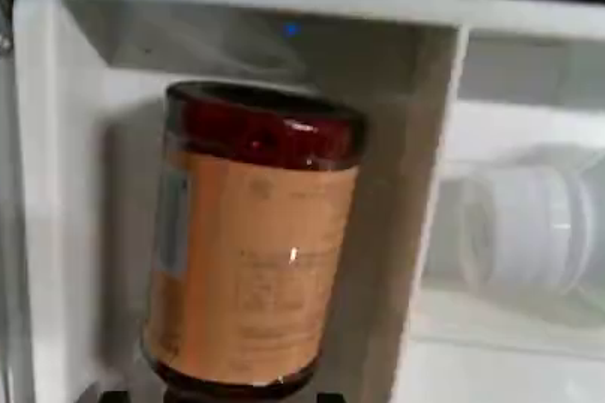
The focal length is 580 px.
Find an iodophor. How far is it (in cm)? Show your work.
Location: (246, 270)
Edges: (152, 282), (330, 299)
Size in pixels = √((330 - 152)² + (299 - 282)²) = 179 px
Actual size ≈ 3.9 cm
Depth = focal length · actual size / size in pixels = 580 · 3.9 / 179 = 12.6 cm
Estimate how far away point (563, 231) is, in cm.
11.6
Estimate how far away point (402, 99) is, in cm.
14.2
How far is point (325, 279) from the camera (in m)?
0.127
